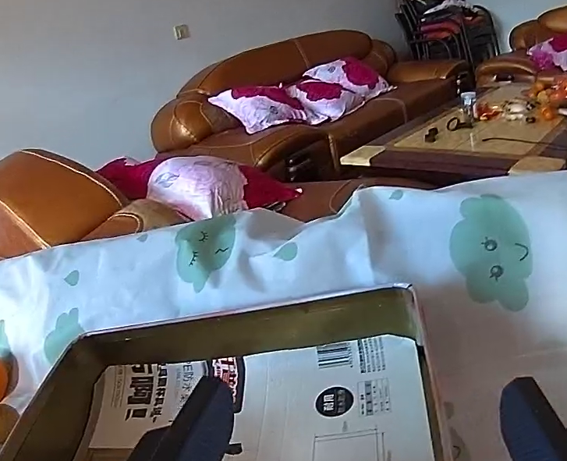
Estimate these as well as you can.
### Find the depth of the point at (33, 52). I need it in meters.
2.163m

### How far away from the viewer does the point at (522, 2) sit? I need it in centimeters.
348.4cm

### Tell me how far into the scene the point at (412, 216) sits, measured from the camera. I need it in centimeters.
26.6cm

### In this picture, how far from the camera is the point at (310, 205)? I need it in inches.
60.3in

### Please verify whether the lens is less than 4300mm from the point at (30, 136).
Yes

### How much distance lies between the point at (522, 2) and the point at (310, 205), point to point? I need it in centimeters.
337.6cm

